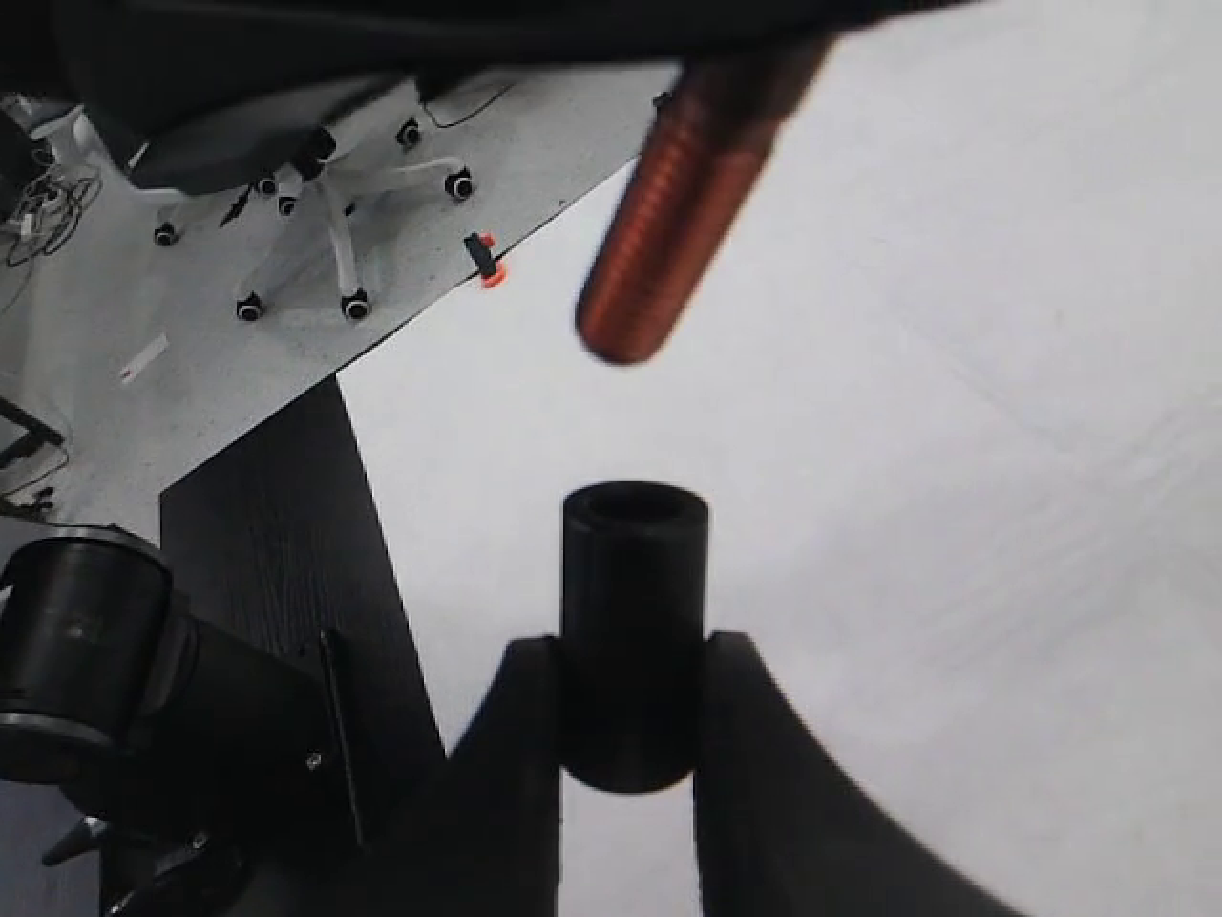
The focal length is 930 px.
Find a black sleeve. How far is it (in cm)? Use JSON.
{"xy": [632, 564], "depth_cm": 10.6}
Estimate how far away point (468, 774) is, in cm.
8.5
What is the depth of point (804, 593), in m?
0.42
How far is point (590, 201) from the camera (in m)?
0.66
